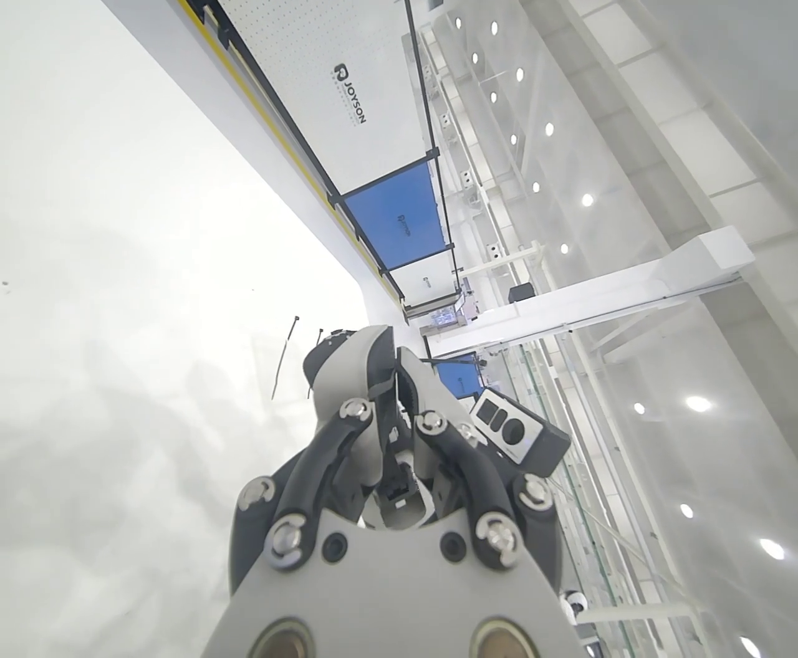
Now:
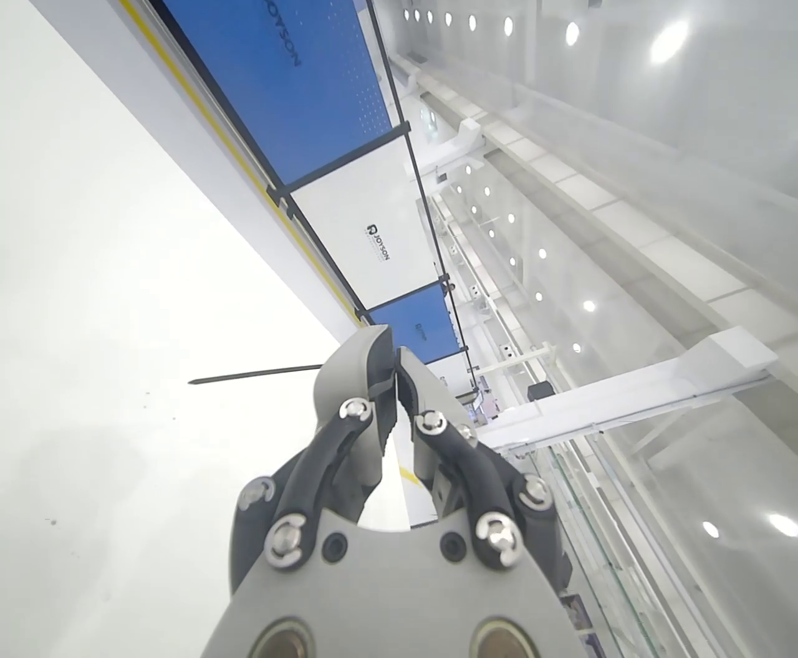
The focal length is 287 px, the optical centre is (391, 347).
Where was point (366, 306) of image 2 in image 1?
[341, 191]
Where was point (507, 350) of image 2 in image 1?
[494, 250]
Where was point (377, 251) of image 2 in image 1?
[349, 108]
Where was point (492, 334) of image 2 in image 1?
[481, 232]
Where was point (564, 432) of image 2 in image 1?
[537, 331]
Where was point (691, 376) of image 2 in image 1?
[670, 278]
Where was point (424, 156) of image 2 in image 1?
out of view
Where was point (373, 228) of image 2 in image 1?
[342, 70]
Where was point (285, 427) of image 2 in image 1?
[224, 312]
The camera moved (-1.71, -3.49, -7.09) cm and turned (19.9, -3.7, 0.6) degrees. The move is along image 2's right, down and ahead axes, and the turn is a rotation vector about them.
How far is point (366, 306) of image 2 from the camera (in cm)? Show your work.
Same point in image 1: (341, 191)
Lens distortion: small
With the camera's turn undone = (341, 191) rotated by (-19.9, 3.7, -0.6) degrees = (364, 305)
Parallax in x = 364 - 366 = -2 px, too small to triangulate
Depth ≈ 255.7 cm
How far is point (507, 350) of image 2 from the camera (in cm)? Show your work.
Same point in image 1: (494, 250)
Lens distortion: small
With the camera's turn undone = (494, 250) rotated by (-19.9, 3.7, -0.6) degrees = (509, 351)
Parallax in x = 509 - 507 = 2 px, too small to triangulate
Depth ≈ 491.9 cm
